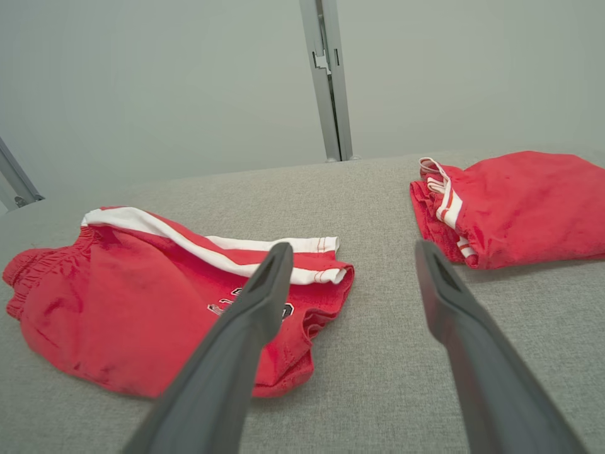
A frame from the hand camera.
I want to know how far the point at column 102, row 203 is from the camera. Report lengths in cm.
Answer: 52.2 centimeters.
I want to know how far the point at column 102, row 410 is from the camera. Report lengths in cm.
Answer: 22.7 centimeters.
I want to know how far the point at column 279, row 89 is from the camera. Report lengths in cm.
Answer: 80.5 centimeters.
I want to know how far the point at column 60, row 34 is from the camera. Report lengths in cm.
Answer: 82.3 centimeters.
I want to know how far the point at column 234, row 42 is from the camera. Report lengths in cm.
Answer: 76.4 centimeters.
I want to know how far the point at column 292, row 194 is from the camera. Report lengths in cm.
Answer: 41.5 centimeters.
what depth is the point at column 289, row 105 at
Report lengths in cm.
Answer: 82.2 centimeters.
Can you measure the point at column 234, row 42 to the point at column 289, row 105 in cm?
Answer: 18.9 centimeters.
